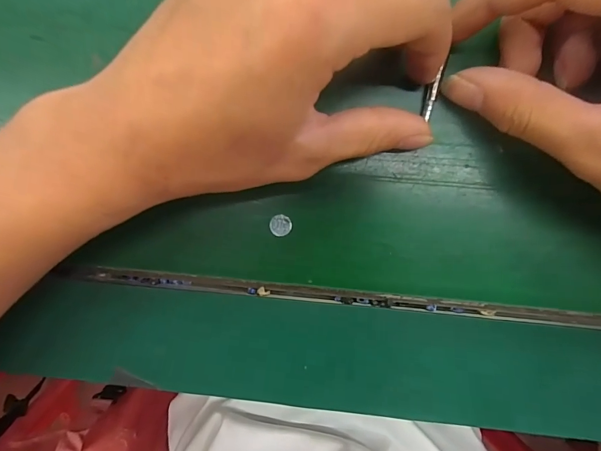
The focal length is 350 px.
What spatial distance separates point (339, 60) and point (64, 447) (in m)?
0.589

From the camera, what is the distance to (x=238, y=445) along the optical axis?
0.903 ft

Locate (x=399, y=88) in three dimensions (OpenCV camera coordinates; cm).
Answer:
(4.4, -6.1, 16.0)

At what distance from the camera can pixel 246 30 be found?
9.0 centimetres

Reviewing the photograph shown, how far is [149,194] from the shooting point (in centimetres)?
11.4

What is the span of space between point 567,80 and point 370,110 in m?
0.079

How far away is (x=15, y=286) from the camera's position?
0.423 ft

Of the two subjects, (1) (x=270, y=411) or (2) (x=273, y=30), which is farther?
(1) (x=270, y=411)

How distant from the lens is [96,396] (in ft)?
1.793

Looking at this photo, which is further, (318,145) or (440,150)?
(440,150)

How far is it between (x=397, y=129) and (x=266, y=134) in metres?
0.056

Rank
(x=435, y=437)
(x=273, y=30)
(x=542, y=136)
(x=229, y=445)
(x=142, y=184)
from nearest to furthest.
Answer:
1. (x=273, y=30)
2. (x=142, y=184)
3. (x=542, y=136)
4. (x=229, y=445)
5. (x=435, y=437)

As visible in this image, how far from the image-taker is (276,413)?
0.971ft

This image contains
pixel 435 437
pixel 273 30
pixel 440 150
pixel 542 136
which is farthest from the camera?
pixel 435 437

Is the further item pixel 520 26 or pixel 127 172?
pixel 520 26

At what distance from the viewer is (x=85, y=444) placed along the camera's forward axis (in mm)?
468

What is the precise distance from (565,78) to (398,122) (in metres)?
0.068

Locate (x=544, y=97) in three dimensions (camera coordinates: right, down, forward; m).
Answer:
(0.085, -0.045, 0.129)

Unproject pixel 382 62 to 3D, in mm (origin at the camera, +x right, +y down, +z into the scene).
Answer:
(35, -71, 154)

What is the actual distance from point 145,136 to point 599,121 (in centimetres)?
14.3

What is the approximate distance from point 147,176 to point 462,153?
0.129 m

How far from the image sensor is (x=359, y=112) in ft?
0.443

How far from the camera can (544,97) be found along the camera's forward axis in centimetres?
12.9
